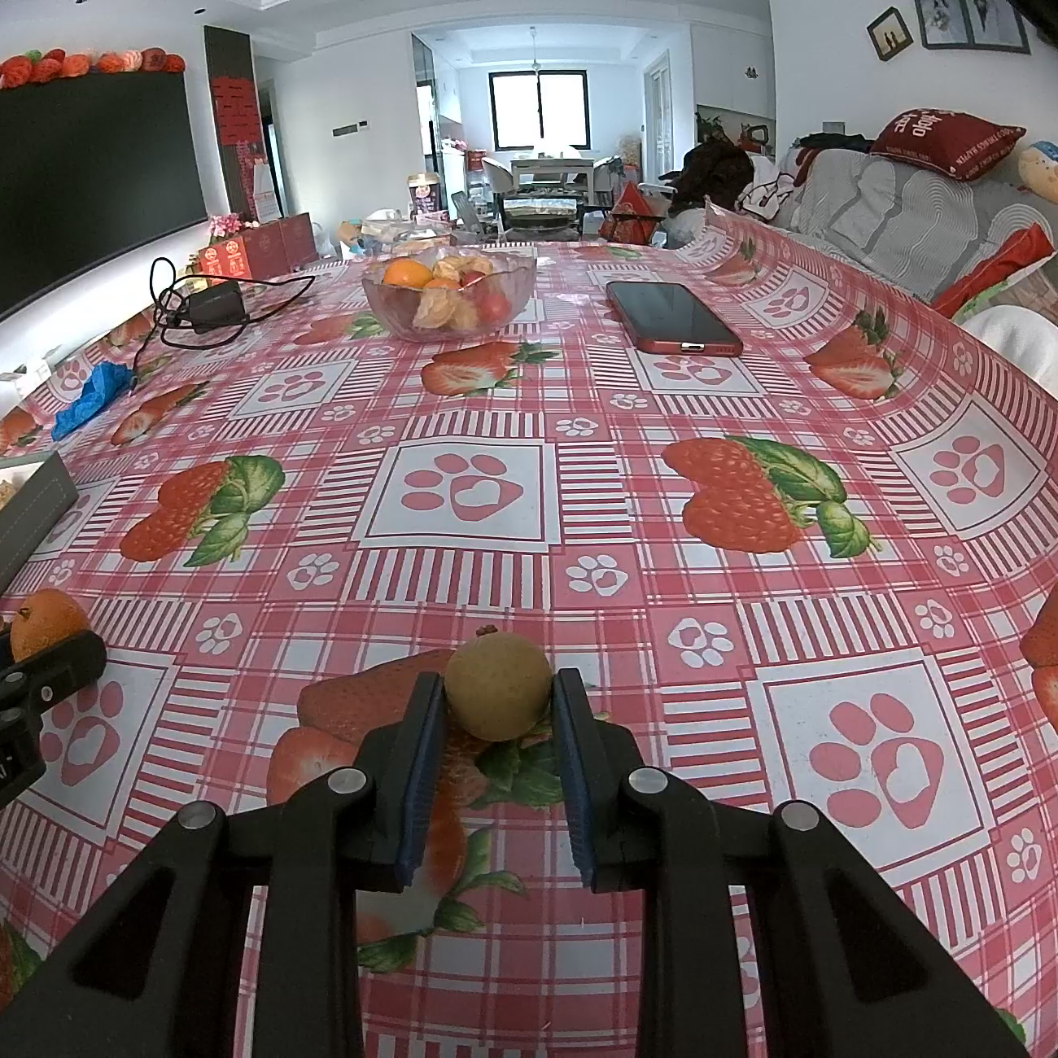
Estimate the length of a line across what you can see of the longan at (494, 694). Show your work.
Real span ≈ 2.6 cm
Endpoints: (485, 741), (507, 633)
Span in pixels = √((507 - 485)² + (741 - 633)²) = 110 px
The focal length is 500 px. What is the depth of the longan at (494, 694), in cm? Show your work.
Distance = focal length × real span / span in pixels = 500 × 2.6 / 110 = 11.8 cm
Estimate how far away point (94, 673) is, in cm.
13.5
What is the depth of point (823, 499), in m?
0.18
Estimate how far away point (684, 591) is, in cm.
15.3
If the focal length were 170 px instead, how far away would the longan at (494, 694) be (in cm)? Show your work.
Distance = focal length × real span / span in pixels = 170 × 2.6 / 110 = 4.0 cm
